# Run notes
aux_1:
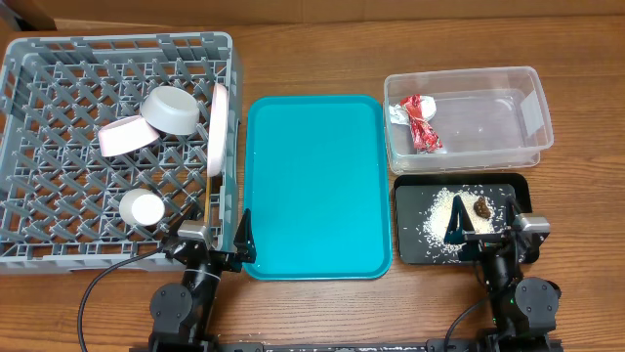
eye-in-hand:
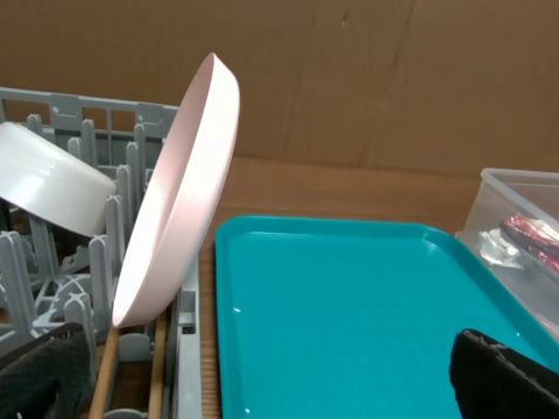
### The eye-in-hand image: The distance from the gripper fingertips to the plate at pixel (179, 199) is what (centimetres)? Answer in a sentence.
It measures 9 cm.

